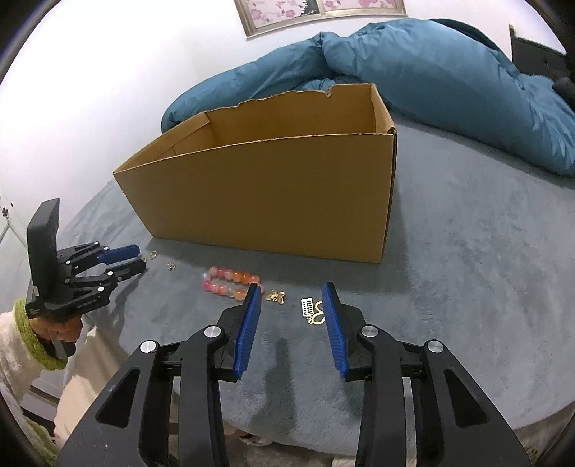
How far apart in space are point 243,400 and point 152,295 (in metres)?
0.134

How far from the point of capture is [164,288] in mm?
183

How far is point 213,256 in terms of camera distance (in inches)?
7.91

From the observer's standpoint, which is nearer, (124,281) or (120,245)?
(124,281)

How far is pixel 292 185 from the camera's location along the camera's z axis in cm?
12.9

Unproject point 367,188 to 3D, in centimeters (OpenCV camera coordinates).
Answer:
(4.1, -2.8, 11.6)

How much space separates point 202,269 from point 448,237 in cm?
22.9

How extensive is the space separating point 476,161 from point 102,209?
0.742 m

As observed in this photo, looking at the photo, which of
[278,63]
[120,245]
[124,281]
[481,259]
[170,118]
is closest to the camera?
[481,259]

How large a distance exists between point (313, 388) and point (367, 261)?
0.101m

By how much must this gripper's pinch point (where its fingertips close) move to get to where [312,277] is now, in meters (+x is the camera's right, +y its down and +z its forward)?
(0.014, -0.007, 0.038)

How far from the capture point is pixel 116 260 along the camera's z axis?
211 mm

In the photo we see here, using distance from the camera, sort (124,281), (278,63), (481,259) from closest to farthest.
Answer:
(481,259)
(124,281)
(278,63)

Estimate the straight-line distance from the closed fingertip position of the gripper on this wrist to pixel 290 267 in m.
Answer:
0.050

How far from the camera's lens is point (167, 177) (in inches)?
6.05

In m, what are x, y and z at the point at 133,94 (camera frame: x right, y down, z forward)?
(-1.105, -1.000, 0.987)

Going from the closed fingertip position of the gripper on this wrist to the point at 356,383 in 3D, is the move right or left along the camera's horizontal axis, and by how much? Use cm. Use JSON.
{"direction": "right", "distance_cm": 3.7}

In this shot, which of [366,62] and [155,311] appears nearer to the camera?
[155,311]

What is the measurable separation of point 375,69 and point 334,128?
19.4 centimetres

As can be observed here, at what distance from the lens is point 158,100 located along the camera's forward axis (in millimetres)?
1199

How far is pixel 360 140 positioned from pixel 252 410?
16.5cm

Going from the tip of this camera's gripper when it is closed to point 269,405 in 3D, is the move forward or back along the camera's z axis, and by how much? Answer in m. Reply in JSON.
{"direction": "back", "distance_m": 0.022}

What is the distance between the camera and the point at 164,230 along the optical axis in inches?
8.81

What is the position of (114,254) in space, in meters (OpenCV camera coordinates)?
(-0.222, 0.020, 0.209)

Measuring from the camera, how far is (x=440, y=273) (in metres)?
0.145

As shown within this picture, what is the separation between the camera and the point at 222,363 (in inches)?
2.55

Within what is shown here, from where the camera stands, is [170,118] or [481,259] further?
[170,118]
